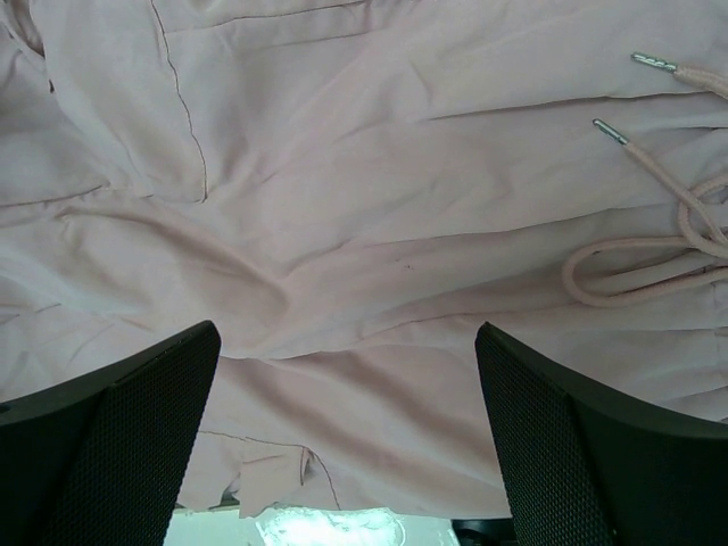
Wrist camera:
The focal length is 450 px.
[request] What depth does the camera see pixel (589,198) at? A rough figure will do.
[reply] 9 in
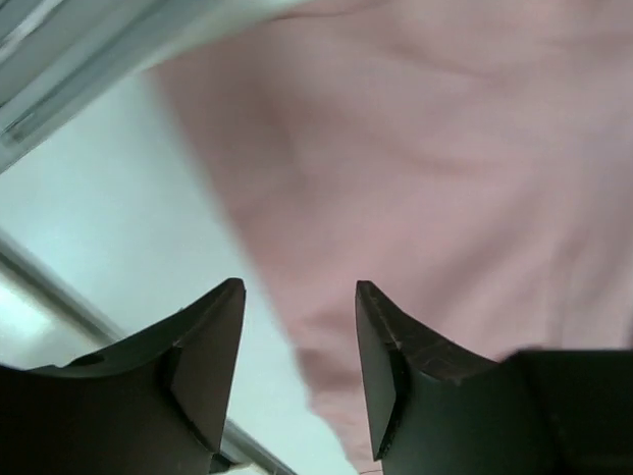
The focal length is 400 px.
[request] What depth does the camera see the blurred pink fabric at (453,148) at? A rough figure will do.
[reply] 8 in
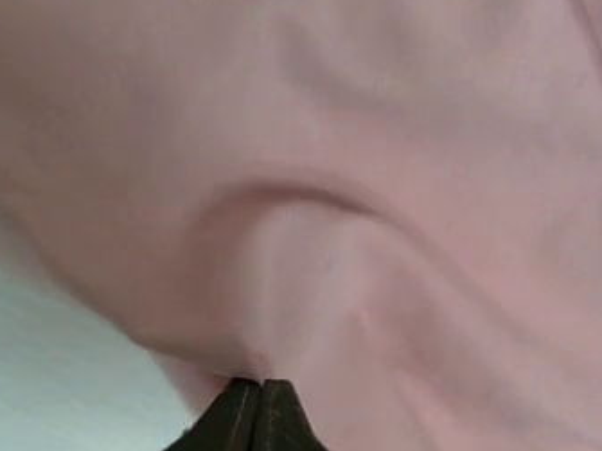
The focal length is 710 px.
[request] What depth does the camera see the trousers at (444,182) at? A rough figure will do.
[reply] 7 in
